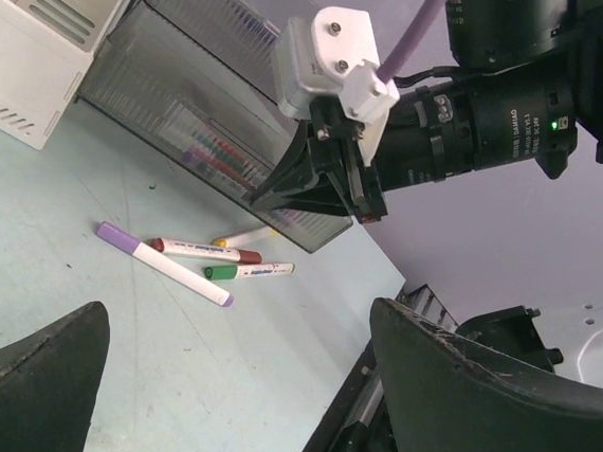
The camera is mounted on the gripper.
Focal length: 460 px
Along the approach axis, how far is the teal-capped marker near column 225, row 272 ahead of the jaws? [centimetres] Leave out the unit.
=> 16.0
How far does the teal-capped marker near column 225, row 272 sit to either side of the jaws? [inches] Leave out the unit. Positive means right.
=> -0.5
